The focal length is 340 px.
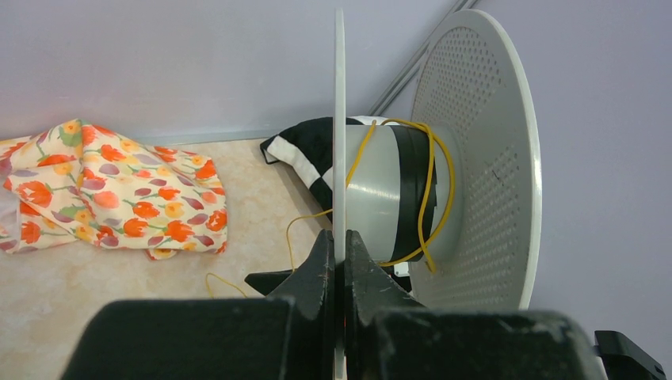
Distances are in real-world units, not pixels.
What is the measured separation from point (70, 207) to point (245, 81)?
0.378 metres

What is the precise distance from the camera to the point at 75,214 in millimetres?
525

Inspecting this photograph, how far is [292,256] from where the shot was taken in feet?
2.289

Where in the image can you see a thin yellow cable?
(429, 182)

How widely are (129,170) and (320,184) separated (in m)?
0.352

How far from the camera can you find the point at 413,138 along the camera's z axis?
0.570ft

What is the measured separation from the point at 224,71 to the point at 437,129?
0.584m

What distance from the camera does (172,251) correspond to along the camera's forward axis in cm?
56.0

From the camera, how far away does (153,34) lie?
522 mm

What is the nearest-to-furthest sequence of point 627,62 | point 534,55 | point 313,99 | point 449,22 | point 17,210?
point 449,22 → point 17,210 → point 627,62 → point 534,55 → point 313,99

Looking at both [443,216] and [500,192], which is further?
[443,216]

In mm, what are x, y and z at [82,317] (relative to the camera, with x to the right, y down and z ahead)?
(-363, 179, 474)

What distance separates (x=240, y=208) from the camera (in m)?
0.696

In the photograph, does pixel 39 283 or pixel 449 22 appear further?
pixel 39 283

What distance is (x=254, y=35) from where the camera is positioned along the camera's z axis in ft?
2.022

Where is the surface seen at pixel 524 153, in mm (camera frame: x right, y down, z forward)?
(60, -12, 112)

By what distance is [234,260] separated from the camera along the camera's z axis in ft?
2.069

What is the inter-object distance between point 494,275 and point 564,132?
727mm
